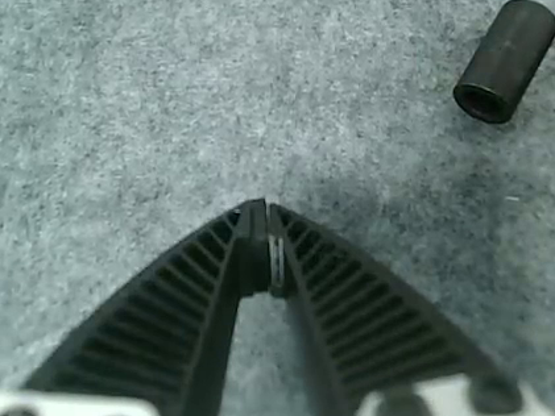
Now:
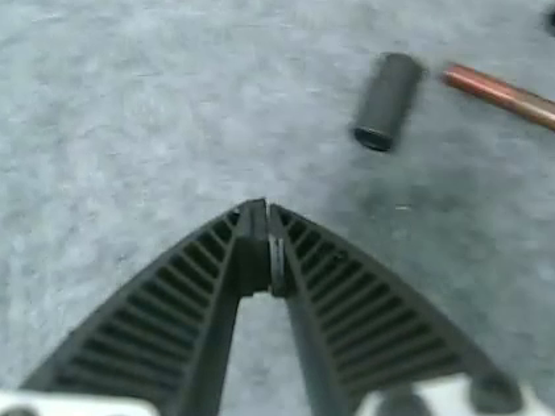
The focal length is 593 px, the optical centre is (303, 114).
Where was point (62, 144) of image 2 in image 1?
[92, 49]
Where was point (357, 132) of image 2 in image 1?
[465, 93]
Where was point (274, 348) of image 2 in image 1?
hidden
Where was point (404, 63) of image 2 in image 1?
[541, 17]
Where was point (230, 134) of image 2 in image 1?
[298, 71]
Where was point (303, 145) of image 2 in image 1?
[389, 98]
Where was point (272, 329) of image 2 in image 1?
hidden
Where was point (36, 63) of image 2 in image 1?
out of view
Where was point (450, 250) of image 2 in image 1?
out of view
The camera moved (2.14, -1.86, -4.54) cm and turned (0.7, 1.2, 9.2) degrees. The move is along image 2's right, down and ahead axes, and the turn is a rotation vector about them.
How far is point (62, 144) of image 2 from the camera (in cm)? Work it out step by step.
In image 1: (92, 49)
Lens distortion: small
With the camera's turn undone = (92, 49) rotated by (-0.7, -1.2, -9.2) degrees = (71, 92)
Parallax in y = 92 − 144 = -52 px
Pixels from centre = 92 − 114 = -22 px
Depth = (focal length × move down − pixels from centre × move ahead) ÷ parallax = (593 × (-1.86) − (-22) × (-4.54)) ÷ (-52) = (-1102.98 − 99.88) ÷ (-52) = -1202.86 ÷ (-52) = 23.1 cm
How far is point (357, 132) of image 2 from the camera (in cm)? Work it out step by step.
In image 1: (465, 93)
Lens distortion: small
With the camera's turn undone = (465, 93) rotated by (-0.7, -1.2, -9.2) degrees = (447, 76)
Parallax in x = 447 − 357 = 90 px
Pixels from centre = 447 − 303 = 144 px
Depth = (focal length × move right − pixels from centre × move ahead) ÷ parallax = (593 × 2.14 − 144 × (-4.54)) ÷ 90 = (1269.02 − (-653.76)) ÷ 90 = 1922.78 ÷ 90 = 21.4 cm
